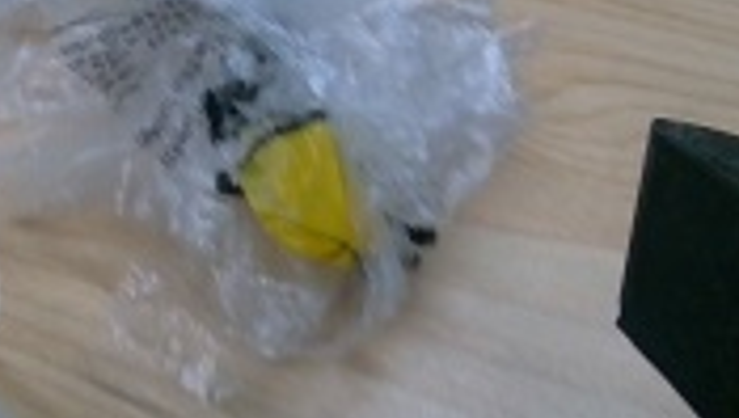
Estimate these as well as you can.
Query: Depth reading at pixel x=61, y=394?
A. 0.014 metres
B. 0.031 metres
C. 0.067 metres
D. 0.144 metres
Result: D
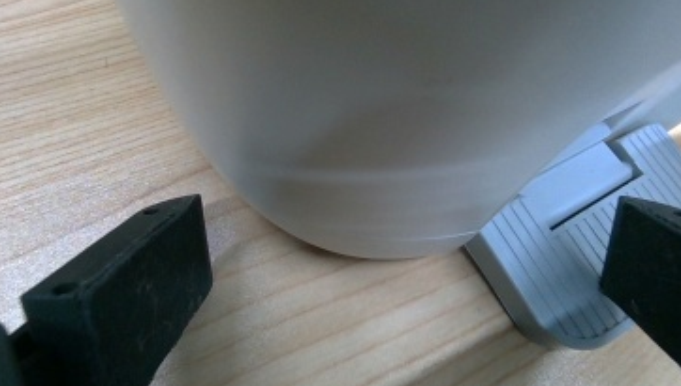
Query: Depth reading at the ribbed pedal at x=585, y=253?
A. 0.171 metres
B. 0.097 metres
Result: B
